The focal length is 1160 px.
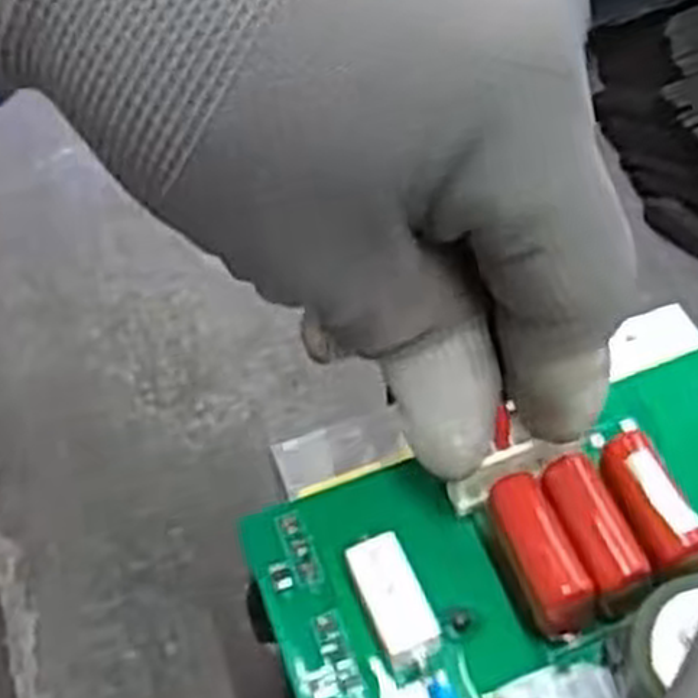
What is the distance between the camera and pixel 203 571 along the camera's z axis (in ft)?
1.089

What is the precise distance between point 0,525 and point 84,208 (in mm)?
115

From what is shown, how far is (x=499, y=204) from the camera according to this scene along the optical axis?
173 mm

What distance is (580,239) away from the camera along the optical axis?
17.9 cm

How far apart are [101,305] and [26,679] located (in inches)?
4.65

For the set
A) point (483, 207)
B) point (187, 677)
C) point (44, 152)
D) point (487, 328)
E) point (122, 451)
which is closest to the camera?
point (483, 207)

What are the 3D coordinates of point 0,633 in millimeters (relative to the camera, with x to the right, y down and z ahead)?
(-90, 73, 325)

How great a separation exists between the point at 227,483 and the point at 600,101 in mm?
195

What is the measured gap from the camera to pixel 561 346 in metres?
0.197

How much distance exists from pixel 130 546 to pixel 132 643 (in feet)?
0.091

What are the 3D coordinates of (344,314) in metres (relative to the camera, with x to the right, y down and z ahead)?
(-0.001, -0.006, 0.200)

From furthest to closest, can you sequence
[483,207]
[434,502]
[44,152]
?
[44,152] → [434,502] → [483,207]

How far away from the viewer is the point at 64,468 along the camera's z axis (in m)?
0.352

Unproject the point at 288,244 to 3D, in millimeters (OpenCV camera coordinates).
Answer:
(-10, -17, 187)

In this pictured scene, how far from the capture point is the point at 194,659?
319mm

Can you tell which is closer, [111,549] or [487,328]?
[487,328]

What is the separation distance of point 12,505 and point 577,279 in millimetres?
216

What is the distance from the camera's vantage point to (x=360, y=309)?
0.199 meters

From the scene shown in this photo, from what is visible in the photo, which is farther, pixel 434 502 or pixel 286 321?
pixel 286 321

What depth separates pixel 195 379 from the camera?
0.368 m

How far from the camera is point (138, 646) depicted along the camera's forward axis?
0.321 meters

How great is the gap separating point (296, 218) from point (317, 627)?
0.273ft

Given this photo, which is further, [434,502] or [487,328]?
[434,502]
